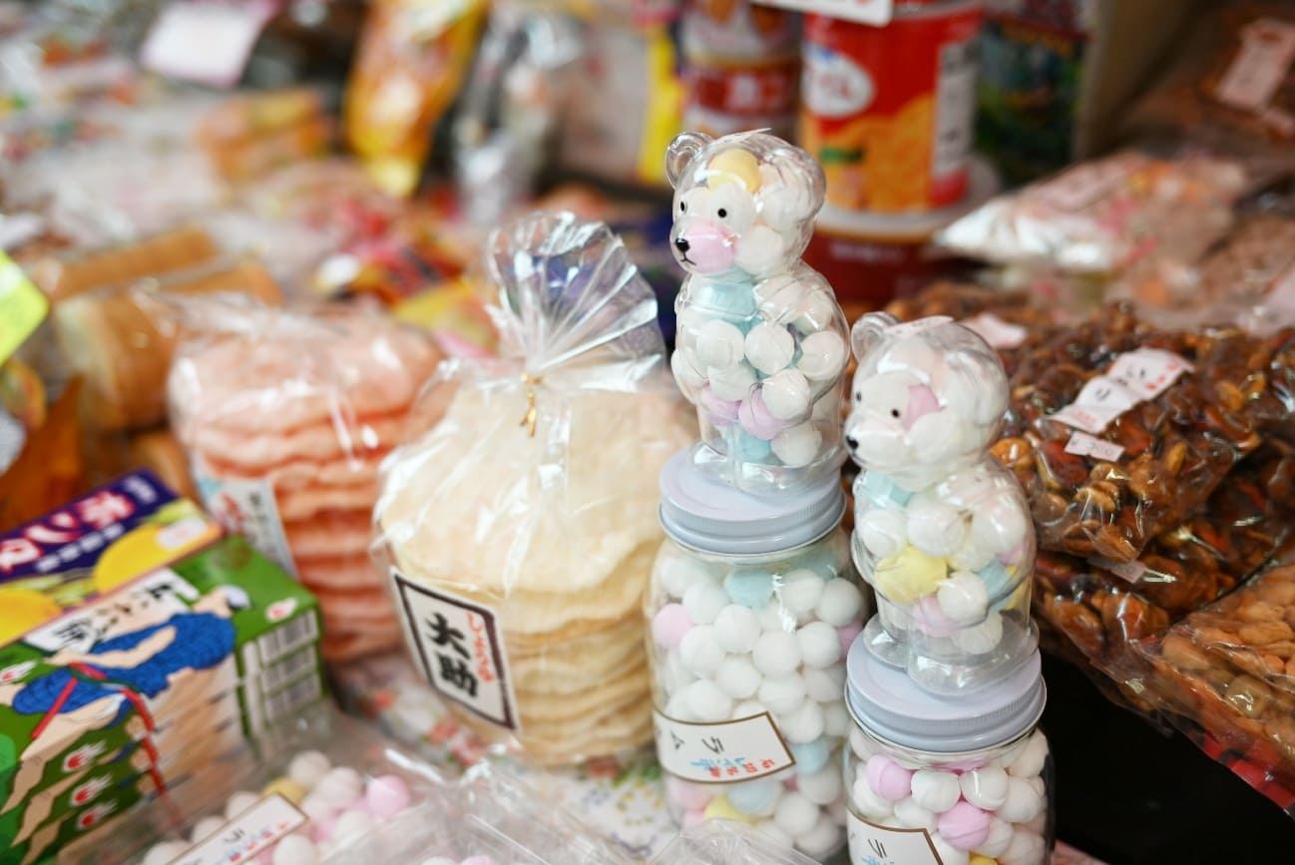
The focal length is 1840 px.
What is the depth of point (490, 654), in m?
0.61
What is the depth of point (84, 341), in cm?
77.4
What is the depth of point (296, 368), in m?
0.70
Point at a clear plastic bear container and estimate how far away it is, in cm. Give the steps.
Position in the image: (937, 505)
Opposite edges: (911, 324), (965, 689)
Apparent size = sqrt((965 - 911)^2 + (689 - 324)^2) = 369 px
True size ≈ 10.0 cm
Distance = focal length * true size / apparent size = 1840 * 10.0 / 369 = 49.9 cm
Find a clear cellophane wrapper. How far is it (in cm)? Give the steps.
Position in the image: (542, 498)
Opposite edges: (522, 746), (565, 214)
Apparent size = sqrt((565 - 522)^2 + (746 - 214)^2) = 534 px
True size ≈ 18.2 cm
Distance = focal length * true size / apparent size = 1840 * 18.2 / 534 = 62.7 cm
